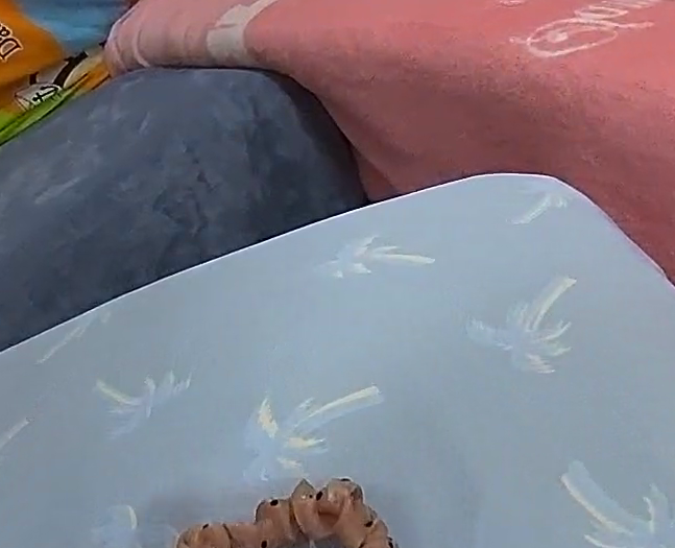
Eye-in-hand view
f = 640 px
In the depth comparison of the point at (503, 534) and the dark blue cushion located at (45, 231), the closer one is the point at (503, 534).
The distance between the lens and the point at (430, 525) is 0.18 m.
From where the picture was taken, the point at (110, 114) is about 0.71 m away.
Measured point to point, the point at (503, 534) and the dark blue cushion located at (45, 231) are 0.48 m apart.
Between the point at (0, 65) and the point at (202, 380), the one lying at greater depth is the point at (0, 65).
The point at (193, 79) sits 0.67 m from the camera.
The estimated depth of the point at (125, 96) from the camera is 0.73 m.
